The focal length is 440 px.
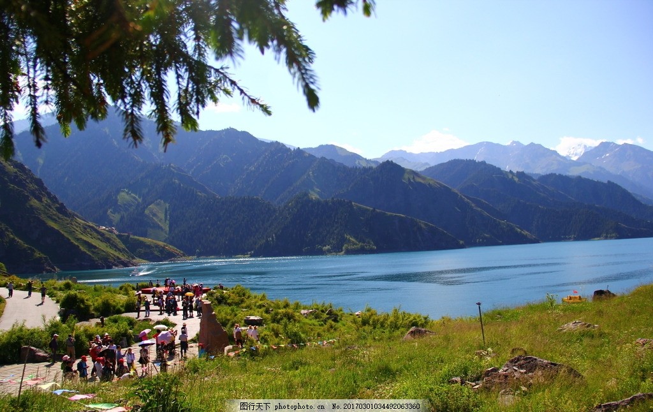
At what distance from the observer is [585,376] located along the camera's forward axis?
9328 mm

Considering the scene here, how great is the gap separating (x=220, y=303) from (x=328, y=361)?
23.0 m

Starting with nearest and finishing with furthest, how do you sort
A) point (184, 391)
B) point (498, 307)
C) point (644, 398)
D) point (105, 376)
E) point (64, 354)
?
point (644, 398), point (184, 391), point (105, 376), point (64, 354), point (498, 307)

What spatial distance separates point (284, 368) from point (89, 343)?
12093 mm

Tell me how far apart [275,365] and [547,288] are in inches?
2475

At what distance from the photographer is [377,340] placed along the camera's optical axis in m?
20.0

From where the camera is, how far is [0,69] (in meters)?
2.98

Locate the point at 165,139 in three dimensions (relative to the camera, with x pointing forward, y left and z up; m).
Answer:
(3.39, 1.25, 0.52)

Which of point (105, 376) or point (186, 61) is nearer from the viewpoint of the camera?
point (186, 61)

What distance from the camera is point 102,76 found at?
10.5 ft

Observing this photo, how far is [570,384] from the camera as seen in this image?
877 cm

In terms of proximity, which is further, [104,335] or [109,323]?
[109,323]

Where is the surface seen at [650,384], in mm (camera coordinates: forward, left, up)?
(7996, -5916, -3263)

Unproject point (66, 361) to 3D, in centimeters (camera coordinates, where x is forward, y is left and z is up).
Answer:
(1645, 978, -583)

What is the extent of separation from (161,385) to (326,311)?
26164mm

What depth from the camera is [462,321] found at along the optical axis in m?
25.0

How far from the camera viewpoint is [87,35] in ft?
9.49

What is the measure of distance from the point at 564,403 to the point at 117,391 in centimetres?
973

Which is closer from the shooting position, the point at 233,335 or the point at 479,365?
the point at 479,365

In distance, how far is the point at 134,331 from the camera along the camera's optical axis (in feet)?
80.0

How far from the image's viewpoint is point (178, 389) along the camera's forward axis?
8.12 m

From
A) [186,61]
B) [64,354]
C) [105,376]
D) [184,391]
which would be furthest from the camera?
[64,354]

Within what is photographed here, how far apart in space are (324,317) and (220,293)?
1015 centimetres
